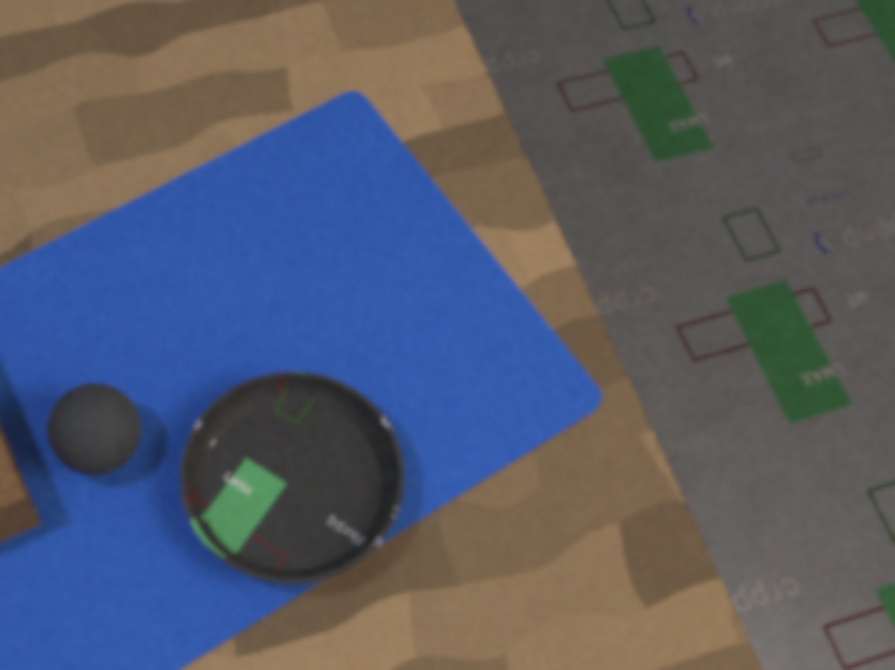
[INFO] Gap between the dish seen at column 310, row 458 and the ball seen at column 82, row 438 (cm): 2.0
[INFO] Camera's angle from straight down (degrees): 28
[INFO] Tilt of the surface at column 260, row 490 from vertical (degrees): 90
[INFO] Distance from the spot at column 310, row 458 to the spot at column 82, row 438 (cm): 10.0
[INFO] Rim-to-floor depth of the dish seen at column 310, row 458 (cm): 1.3
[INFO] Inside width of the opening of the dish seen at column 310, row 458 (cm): 9.2
